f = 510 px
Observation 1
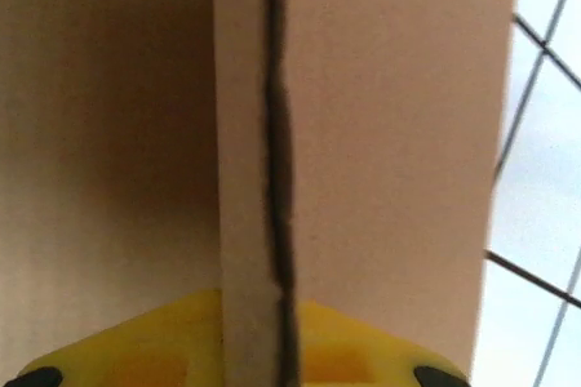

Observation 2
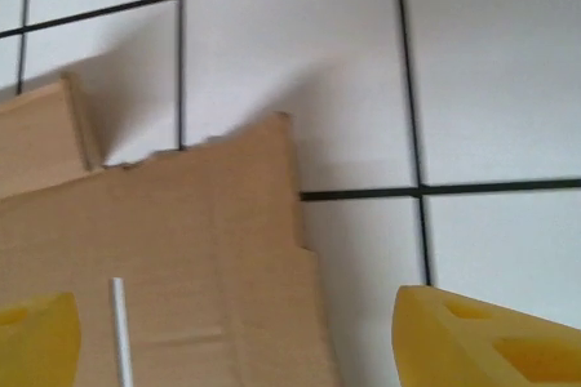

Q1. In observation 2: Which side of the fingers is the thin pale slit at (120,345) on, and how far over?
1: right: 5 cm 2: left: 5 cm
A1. 2

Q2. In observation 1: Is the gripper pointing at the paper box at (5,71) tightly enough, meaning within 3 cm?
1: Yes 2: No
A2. 2

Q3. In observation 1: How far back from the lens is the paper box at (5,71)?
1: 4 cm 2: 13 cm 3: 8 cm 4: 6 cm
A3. 2

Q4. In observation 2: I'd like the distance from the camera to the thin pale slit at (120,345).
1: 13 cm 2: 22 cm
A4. 2

